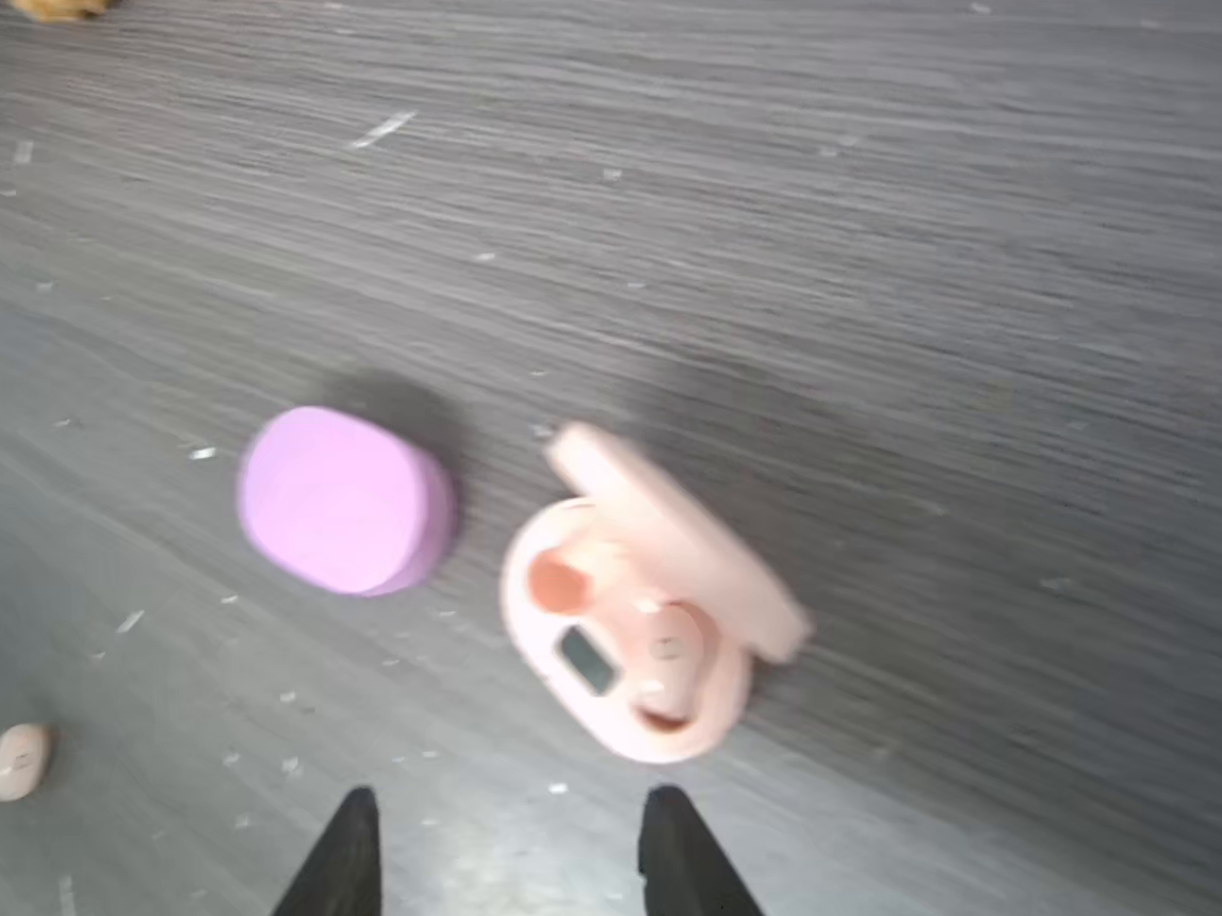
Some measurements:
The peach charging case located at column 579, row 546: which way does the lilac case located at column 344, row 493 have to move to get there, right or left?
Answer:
Right
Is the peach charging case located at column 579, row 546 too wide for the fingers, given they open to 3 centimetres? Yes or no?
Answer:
Yes
